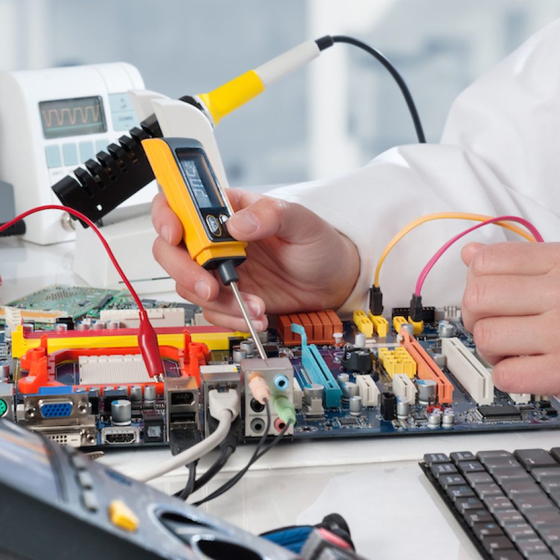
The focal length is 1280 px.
The true width of the yellow test probe is 3 cm.
Between the yellow test probe seen at <200, 211> and the yellow plastic connector seen at <118, 341>, the distance is 9 cm.
Along its longest axis, the yellow plastic connector seen at <118, 341> measures 14 cm.
Seen from the camera, the yellow plastic connector seen at <118, 341> lies at a depth of 74 cm.
Looking through the camera, the yellow test probe is about 74 cm away.
The estimated length of the yellow test probe is 14 cm.
